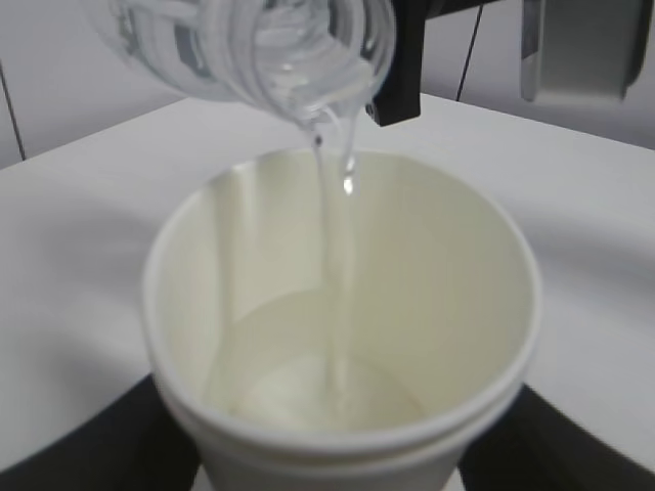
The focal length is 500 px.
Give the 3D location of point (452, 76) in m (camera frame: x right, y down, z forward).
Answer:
(0.173, -0.212, 0.700)

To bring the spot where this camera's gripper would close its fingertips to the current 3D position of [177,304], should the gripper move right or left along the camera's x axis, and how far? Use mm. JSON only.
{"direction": "left", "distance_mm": 31}

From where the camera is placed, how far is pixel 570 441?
7.9 centimetres

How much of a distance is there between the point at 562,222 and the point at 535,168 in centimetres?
10.6

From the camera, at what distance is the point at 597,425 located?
0.236 meters

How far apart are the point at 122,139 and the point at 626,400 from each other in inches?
16.52

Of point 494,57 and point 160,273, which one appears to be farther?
point 494,57

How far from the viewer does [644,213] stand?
42.8 cm

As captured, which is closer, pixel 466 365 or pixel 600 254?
pixel 466 365

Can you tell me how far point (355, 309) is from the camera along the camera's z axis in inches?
5.69

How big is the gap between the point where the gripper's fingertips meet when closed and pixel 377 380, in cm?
3.8

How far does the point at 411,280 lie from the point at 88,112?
0.425 metres

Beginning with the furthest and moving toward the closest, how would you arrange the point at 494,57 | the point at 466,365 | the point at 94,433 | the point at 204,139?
the point at 494,57 > the point at 204,139 > the point at 466,365 > the point at 94,433

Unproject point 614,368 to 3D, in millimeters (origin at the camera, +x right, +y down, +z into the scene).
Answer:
(152, 74, 269)

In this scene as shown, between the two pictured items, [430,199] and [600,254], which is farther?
[600,254]

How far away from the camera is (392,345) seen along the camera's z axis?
14.3 cm

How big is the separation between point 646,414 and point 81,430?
259 mm

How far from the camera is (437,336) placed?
124 millimetres

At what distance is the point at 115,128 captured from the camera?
47.0 centimetres

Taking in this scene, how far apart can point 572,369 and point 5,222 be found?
35.0cm

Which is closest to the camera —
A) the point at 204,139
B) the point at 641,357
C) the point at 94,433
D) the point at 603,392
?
the point at 94,433

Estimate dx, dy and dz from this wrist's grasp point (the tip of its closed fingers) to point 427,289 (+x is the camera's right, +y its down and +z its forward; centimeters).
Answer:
(2.2, -1.7, 0.3)

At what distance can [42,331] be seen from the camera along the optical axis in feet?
0.824

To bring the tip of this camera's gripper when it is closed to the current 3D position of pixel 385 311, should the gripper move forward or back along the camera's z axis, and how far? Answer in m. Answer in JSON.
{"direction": "forward", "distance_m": 0.019}

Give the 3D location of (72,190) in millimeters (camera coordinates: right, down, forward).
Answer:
(-186, -28, 368)

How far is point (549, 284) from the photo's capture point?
1.075 ft

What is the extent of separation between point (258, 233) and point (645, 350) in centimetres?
26.0
